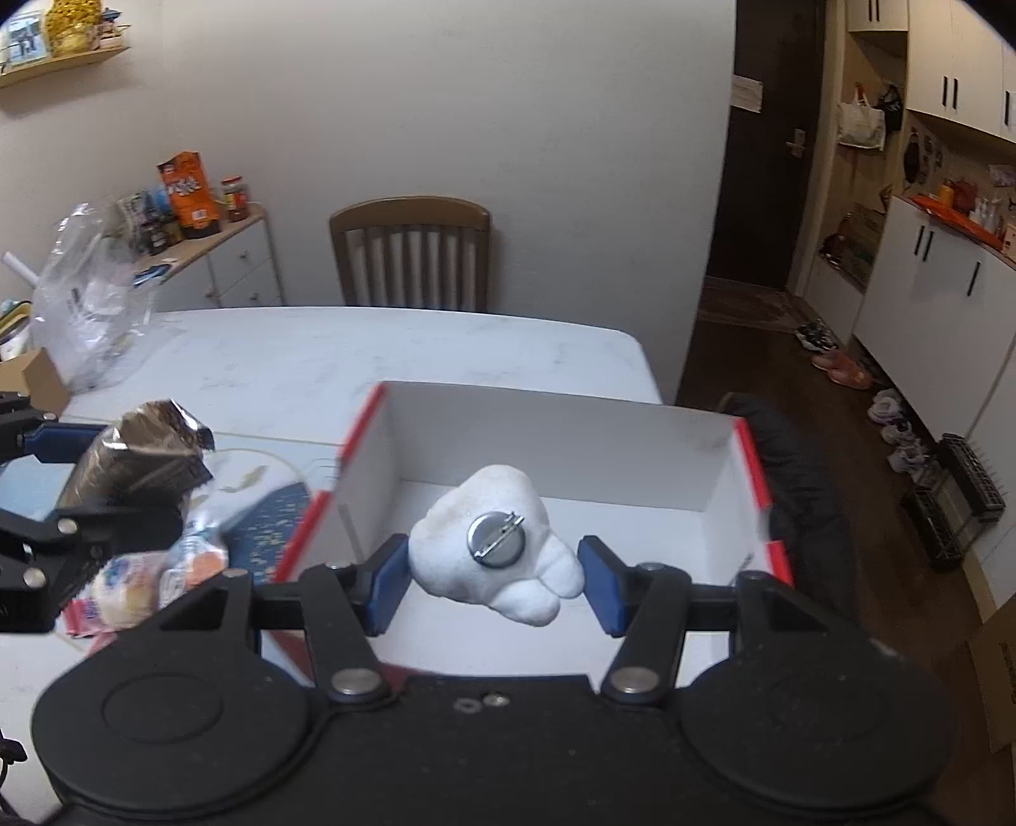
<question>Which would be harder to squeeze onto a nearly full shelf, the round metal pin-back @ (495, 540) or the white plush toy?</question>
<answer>The white plush toy.</answer>
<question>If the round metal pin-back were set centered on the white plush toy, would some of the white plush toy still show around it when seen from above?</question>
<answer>Yes.</answer>
